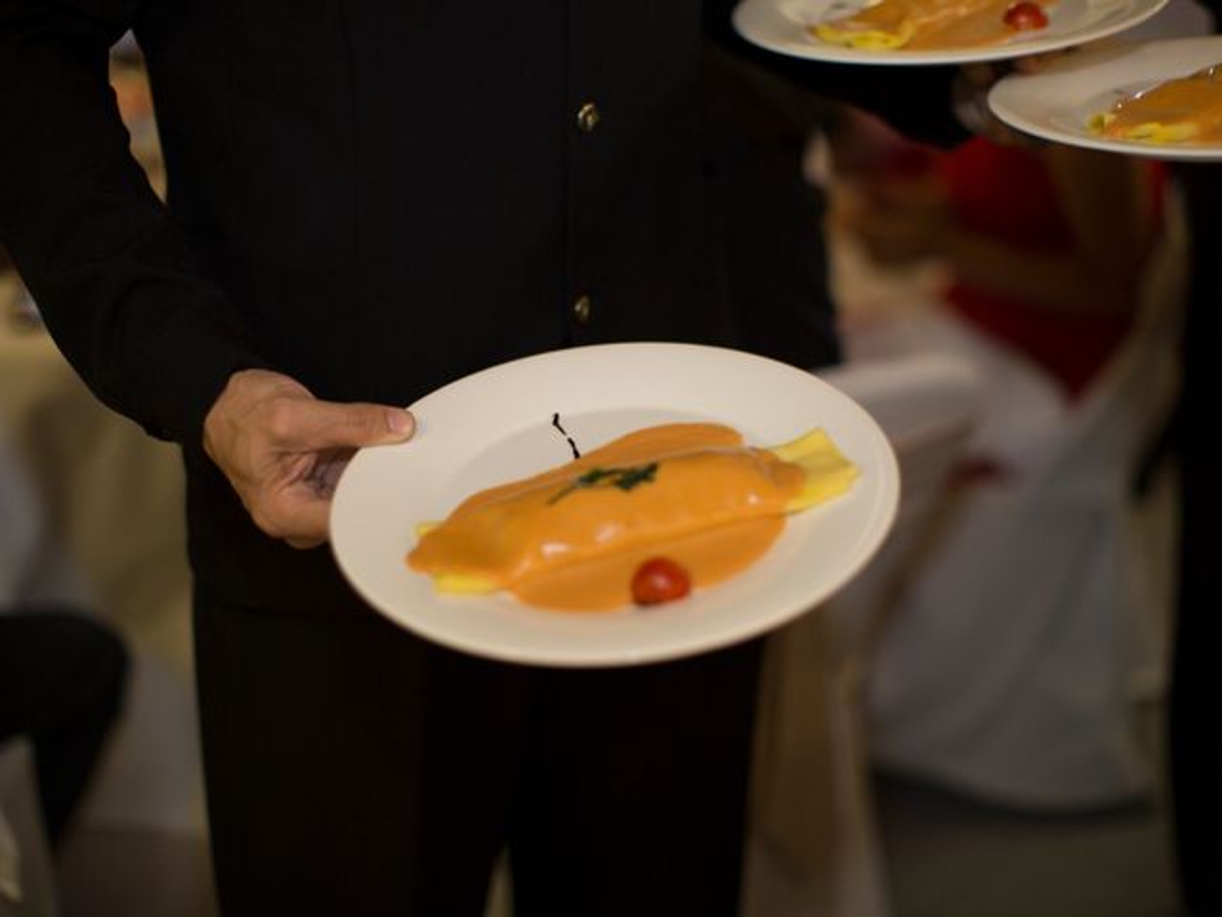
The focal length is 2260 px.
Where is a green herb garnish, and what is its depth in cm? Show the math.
Pixel: (610, 480)
Edges: (548, 501), (655, 469)
Size in the image = √((655 − 548)² + (501 − 469)²) = 112 px
Physical size ≈ 5.7 cm
Distance = focal length × physical size / size in the image = 2260 × 5.7 / 112 = 115.0 cm
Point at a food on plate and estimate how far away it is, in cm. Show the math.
Pixel: (629, 516)
Edges: (411, 566), (854, 467)
Size in the image = √((854 − 411)² + (566 − 467)²) = 454 px
Physical size ≈ 22.6 cm
Distance = focal length × physical size / size in the image = 2260 × 22.6 / 454 = 112.5 cm
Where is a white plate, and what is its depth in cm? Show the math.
Pixel: (598, 413)
Edges: (331, 520), (896, 474)
Size in the image = √((896 − 331)² + (520 − 474)²) = 567 px
Physical size ≈ 29.2 cm
Distance = focal length × physical size / size in the image = 2260 × 29.2 / 567 = 116.4 cm
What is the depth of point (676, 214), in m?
1.39
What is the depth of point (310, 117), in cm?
124.6
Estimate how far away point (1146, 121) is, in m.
1.32
